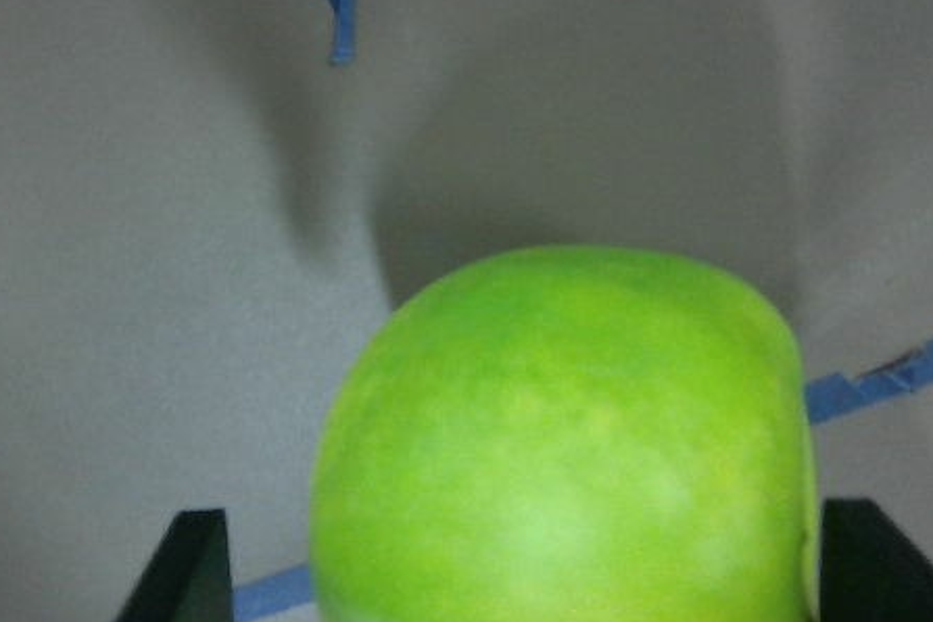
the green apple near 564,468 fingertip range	4.8 centimetres
